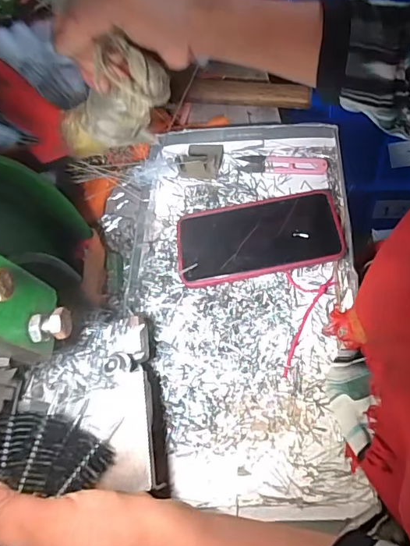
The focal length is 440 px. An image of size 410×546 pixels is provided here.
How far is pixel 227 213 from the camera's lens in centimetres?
45.5

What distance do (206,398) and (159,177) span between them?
0.771ft

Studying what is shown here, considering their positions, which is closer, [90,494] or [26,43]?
[90,494]

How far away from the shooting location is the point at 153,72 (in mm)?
291

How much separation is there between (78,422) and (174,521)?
10.7 cm

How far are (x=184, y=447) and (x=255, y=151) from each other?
29.6 centimetres

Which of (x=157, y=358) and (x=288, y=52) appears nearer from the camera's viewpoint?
(x=288, y=52)

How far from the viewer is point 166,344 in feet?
1.39

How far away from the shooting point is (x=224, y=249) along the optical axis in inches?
17.44

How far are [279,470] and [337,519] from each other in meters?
0.05

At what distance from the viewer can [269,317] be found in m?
0.42

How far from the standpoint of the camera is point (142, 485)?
33.8 cm

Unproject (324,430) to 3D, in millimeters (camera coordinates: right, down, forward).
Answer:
(101, 124, 386)

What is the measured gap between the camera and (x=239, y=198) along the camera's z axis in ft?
1.56

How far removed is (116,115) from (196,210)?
0.16 meters

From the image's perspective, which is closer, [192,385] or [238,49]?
[238,49]

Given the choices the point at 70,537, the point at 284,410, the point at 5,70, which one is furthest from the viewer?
the point at 284,410

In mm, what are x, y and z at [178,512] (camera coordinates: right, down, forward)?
(-10, 131, 297)

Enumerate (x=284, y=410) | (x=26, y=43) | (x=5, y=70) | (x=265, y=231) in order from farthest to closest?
(x=26, y=43) > (x=265, y=231) > (x=284, y=410) > (x=5, y=70)

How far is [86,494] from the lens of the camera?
30.4 cm

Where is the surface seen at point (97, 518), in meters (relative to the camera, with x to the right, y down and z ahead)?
(-0.053, 0.126, 0.291)

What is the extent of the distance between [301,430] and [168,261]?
0.638 feet

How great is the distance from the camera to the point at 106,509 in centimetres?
29.5
